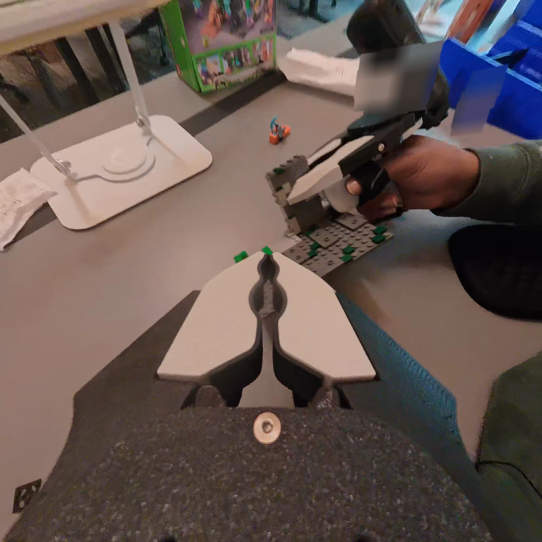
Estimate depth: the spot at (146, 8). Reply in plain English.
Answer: I'd say 0.249 m.
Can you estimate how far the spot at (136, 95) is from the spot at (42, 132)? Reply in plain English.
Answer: They're about 0.189 m apart.
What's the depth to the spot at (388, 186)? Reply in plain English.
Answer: The spot at (388, 186) sits about 0.244 m away.
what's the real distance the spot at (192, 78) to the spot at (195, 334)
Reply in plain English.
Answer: That's roughly 0.539 m.
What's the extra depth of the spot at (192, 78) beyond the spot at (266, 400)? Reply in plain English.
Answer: Around 0.212 m deeper.
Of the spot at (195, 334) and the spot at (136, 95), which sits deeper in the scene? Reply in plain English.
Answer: The spot at (136, 95) is more distant.
